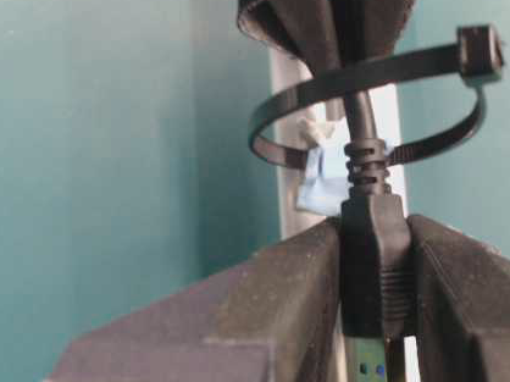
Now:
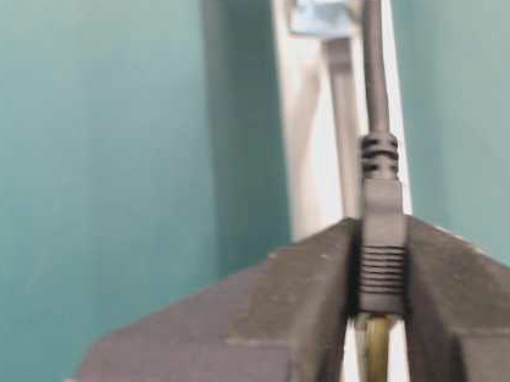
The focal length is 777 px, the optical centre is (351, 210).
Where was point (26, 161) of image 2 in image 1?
[4, 331]
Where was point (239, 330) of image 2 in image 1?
on the gripper
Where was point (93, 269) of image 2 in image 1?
out of view
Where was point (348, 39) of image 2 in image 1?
hidden
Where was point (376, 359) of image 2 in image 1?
moved
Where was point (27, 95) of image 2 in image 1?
[7, 257]
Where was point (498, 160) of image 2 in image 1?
out of view
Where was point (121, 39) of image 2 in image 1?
[111, 194]
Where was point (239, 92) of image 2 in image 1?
[239, 253]
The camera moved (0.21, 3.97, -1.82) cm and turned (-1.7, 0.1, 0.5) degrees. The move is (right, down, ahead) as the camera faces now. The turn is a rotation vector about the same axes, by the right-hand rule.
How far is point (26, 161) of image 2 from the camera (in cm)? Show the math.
In image 1: (4, 331)
Lens distortion: small
Corrected for the turn = (4, 331) rotated by (1.7, -0.1, -0.5) degrees = (5, 311)
Parallax in y = 311 - 161 = 150 px
Pixels from centre = 311 - 210 = 101 px
Depth = (focal length * move down - pixels from centre * move ahead) / parallax = (777 * 3.97 - 101 * (-1.82)) / 150 = (3084.69 - (-183.82)) / 150 = 3268.51 / 150 = 21.8 cm
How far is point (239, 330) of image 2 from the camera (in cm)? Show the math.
In image 1: it moves with the camera, so can't triangulate
Estimated depth ≈ 8.5 cm
